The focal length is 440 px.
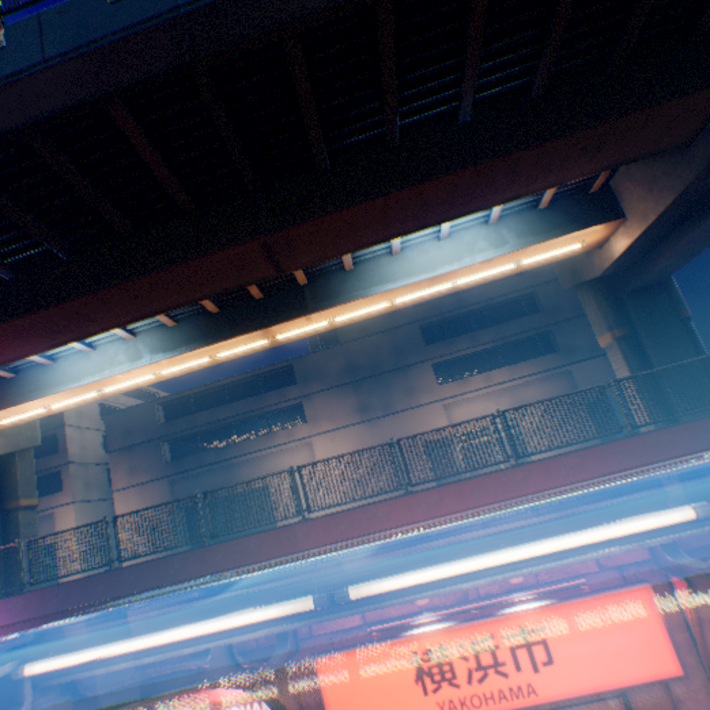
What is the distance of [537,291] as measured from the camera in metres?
31.9

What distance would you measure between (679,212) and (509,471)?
10791mm

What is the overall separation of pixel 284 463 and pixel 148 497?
10570 millimetres

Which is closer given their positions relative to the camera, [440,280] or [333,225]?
[333,225]

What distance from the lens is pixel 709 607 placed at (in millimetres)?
6972

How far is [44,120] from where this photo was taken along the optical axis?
7.97 metres

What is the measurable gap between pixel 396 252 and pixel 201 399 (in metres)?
23.2

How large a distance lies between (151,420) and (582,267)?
29.7 m

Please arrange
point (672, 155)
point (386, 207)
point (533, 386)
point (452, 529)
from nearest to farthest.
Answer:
1. point (452, 529)
2. point (386, 207)
3. point (672, 155)
4. point (533, 386)

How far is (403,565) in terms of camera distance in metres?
2.92

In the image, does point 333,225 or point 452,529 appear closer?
point 452,529

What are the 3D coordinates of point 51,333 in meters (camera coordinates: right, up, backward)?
(-8.79, 0.59, -12.04)

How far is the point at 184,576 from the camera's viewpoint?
950 cm

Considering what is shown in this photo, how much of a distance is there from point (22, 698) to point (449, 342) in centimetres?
3043

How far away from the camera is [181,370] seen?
17601mm

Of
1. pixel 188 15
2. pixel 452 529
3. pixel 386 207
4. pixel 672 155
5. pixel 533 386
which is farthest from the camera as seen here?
pixel 533 386

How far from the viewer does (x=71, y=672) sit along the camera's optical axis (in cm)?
290

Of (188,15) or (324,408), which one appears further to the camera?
(324,408)

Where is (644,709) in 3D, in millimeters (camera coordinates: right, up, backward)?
(5358, -6619, -8090)

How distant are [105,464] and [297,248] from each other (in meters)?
33.6

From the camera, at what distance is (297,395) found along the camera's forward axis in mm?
31682

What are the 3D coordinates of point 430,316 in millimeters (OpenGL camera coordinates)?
(5371, 2699, -32282)

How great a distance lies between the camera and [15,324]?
11.1 metres
